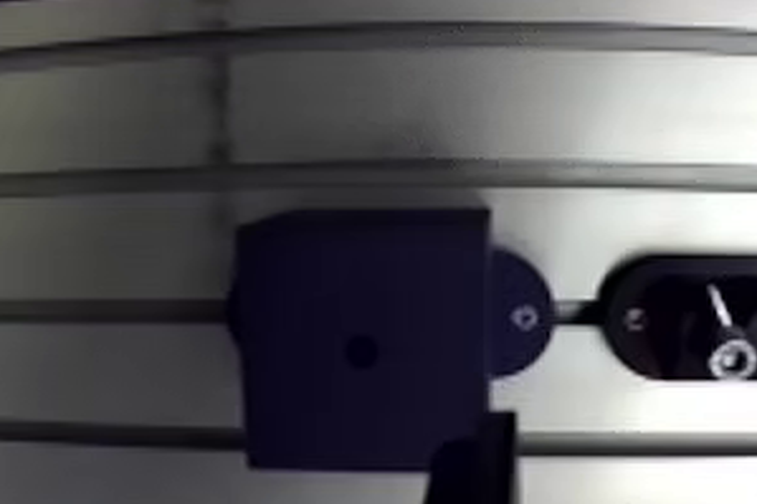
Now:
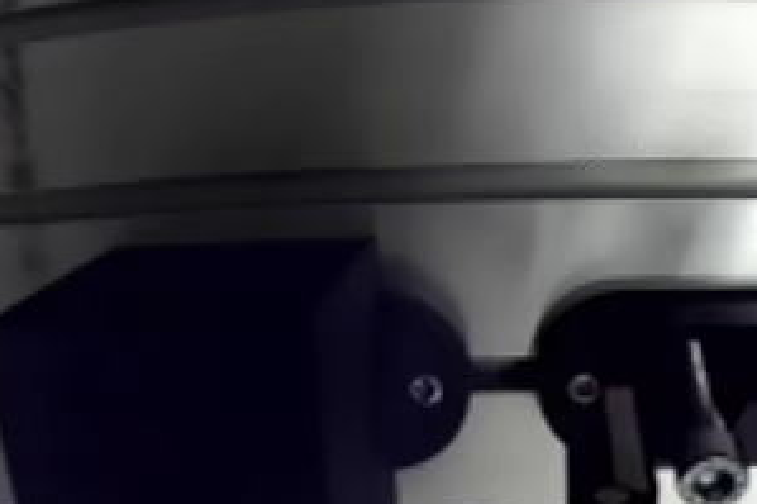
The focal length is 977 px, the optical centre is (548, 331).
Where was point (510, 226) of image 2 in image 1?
[584, 206]
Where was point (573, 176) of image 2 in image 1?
[631, 173]
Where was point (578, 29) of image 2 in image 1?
[636, 73]
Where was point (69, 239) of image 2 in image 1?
[252, 202]
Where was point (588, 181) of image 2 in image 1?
[641, 177]
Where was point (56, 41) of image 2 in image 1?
[259, 56]
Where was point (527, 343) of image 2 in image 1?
[594, 290]
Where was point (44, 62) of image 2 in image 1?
[247, 70]
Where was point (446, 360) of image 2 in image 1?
[539, 299]
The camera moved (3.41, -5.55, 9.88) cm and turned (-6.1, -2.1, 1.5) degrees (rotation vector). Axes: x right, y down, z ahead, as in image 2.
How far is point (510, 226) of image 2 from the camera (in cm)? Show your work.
In image 1: (584, 206)
Lens distortion: small
With the camera's turn undone = (584, 206) rotated by (6.1, 2.1, -1.5) degrees = (616, 97)
Shift in y = 97 − 226 = -129 px
Pixels from centre = 97 − 331 = -234 px
Depth = (focal length × move down − pixels from centre × move ahead) / shift = (977 × (-5.55) − (-234) × 9.88) / (-129) = (-5422.35 − (-2311.92)) / (-129) = -3110.43 / (-129) = 24.1 cm
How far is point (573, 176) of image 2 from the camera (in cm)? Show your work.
In image 1: (631, 173)
Lens distortion: small
With the camera's turn undone = (631, 173) rotated by (6.1, 2.1, -1.5) degrees = (664, 60)
Shift in y = 60 − 176 = -116 px
Pixels from centre = 60 − 331 = -271 px
Depth = (focal length × move down − pixels from centre × move ahead) / shift = (977 × (-5.55) − (-271) × 9.88) / (-116) = (-5422.35 − (-2677.48)) / (-116) = -2744.87 / (-116) = 23.7 cm
